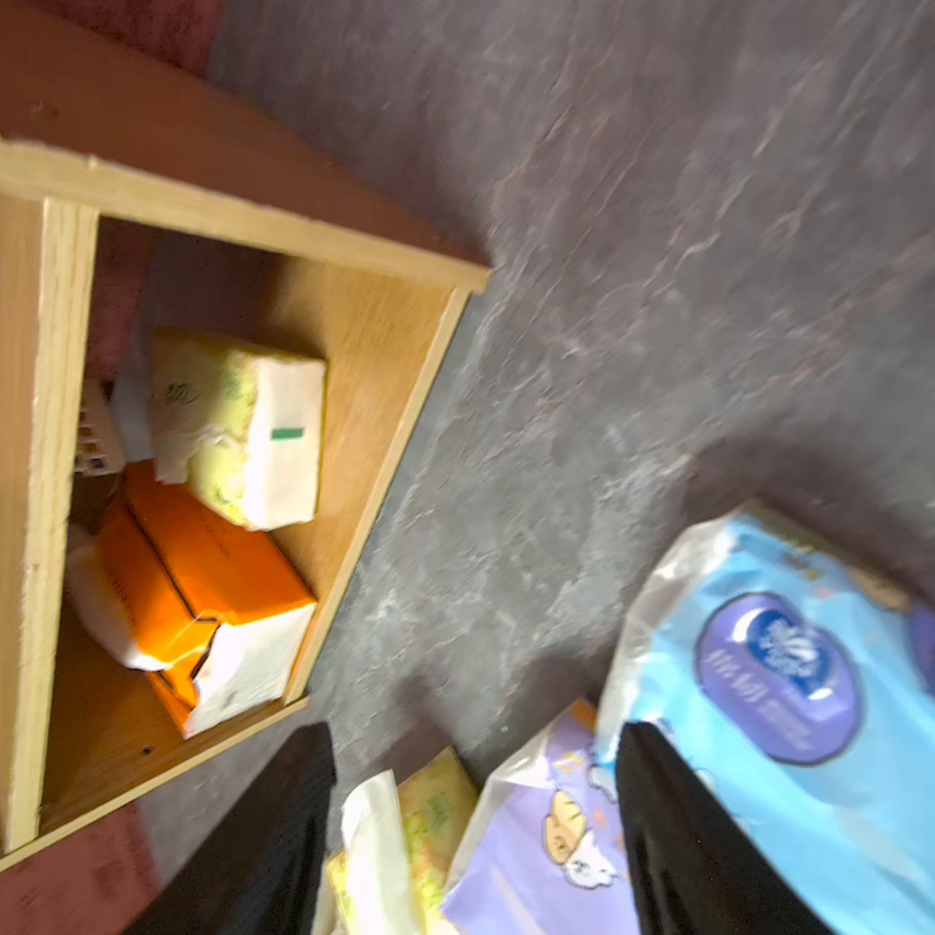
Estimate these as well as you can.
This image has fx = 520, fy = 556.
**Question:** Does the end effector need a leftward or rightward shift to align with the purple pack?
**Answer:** With the gripper as reference, the purple pack sits to the right.

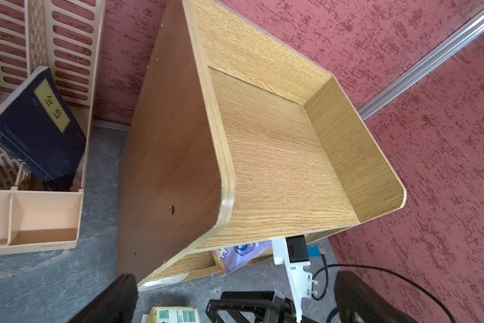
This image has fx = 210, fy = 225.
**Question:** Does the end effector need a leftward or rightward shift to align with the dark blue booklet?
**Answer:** With the gripper as reference, the dark blue booklet sits to the left.

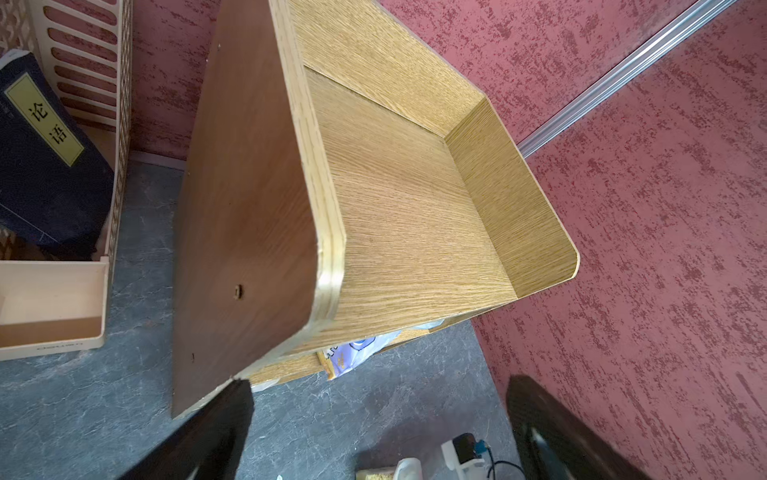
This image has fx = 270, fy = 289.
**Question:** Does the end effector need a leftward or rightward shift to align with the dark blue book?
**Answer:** With the gripper as reference, the dark blue book sits to the left.

